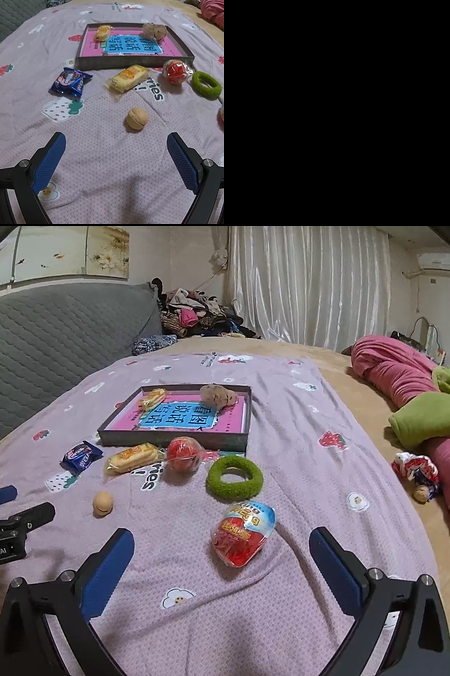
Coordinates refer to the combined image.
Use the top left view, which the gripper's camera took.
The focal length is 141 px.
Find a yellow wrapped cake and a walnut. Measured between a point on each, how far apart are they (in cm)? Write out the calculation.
Yellow wrapped cake: at (103, 32), depth ≈ 41.1 cm
Walnut: at (136, 118), depth ≈ 20.4 cm
Gap in the image plane ≈ 24.2 cm
Depth gap = 41.1 - 20.4 = 20.7 cm
Total distance = √(gap in the image plane² + depth gap²) = √(24.2² + 20.7²) = 31.8 cm
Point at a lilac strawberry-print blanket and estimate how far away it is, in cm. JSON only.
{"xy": [6, 120], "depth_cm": 20.1}
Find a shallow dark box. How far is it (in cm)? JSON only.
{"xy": [133, 63], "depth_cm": 32.8}
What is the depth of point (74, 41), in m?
0.418
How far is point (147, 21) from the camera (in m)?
0.553
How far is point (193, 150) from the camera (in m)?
0.082
